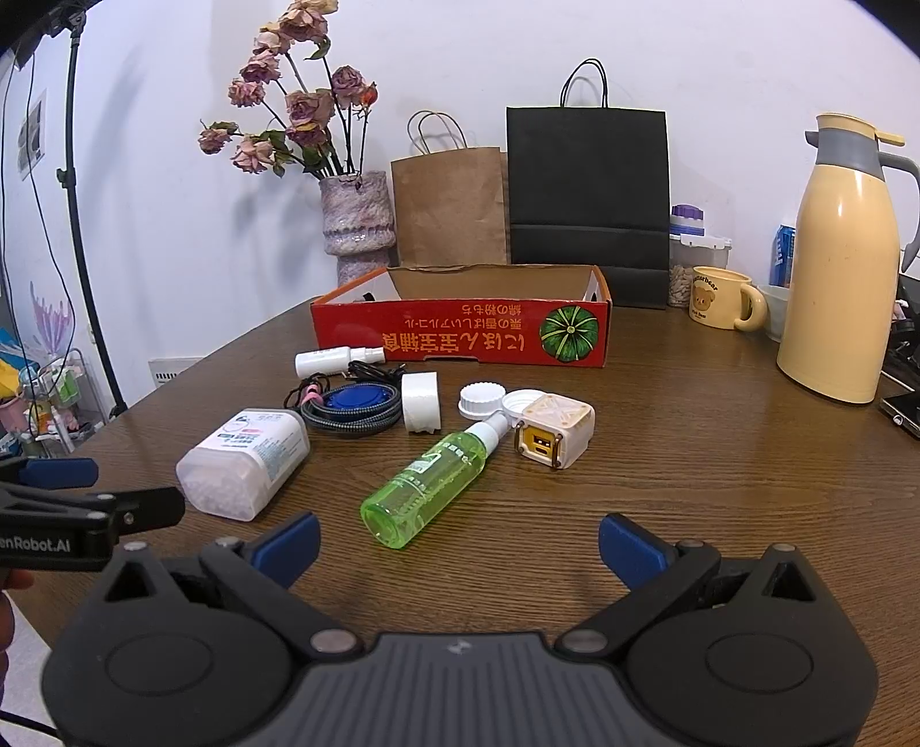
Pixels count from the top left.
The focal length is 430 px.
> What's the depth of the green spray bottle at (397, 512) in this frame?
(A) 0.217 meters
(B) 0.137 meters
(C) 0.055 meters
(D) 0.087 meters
(A) 0.217 meters
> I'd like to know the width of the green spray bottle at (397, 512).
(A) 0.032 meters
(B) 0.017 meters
(A) 0.032 meters
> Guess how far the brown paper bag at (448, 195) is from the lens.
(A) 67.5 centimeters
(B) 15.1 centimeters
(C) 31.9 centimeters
(A) 67.5 centimeters
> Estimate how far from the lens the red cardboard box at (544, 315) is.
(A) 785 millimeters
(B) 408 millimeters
(B) 408 millimeters
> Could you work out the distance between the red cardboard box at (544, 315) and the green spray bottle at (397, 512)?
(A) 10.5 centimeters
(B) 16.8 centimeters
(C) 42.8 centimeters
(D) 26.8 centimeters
(D) 26.8 centimeters
